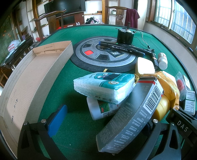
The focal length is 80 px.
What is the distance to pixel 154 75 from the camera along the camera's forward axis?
9.8 cm

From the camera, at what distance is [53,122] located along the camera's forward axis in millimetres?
64

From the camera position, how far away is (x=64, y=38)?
0.30 meters

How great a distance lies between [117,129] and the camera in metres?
0.06

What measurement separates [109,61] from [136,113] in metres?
0.14

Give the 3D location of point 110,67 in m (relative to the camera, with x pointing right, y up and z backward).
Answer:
(0.025, 0.034, -0.162)

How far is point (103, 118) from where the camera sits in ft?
0.34

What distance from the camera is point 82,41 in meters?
0.25

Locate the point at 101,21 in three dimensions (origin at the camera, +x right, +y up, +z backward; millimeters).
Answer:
(76, 1566, -1434)

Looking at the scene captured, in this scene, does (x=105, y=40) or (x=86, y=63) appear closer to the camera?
(x=86, y=63)

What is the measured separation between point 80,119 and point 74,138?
3.3 cm

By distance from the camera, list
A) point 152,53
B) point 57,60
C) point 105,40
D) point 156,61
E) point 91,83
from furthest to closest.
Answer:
point 105,40 → point 152,53 → point 156,61 → point 57,60 → point 91,83

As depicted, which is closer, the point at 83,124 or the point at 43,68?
the point at 83,124

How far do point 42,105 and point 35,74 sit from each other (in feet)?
0.36

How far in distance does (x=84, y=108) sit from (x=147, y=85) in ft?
0.31

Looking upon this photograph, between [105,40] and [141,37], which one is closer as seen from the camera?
[105,40]

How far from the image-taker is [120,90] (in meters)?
0.06

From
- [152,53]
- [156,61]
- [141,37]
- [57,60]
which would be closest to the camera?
[57,60]

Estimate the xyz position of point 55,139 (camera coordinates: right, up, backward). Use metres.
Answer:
(-0.068, -0.088, -0.079)

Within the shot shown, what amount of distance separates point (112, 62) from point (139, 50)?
112 millimetres

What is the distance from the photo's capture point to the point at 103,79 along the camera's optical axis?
0.09m

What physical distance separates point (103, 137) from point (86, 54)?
0.19 metres

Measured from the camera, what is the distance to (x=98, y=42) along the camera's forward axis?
239mm
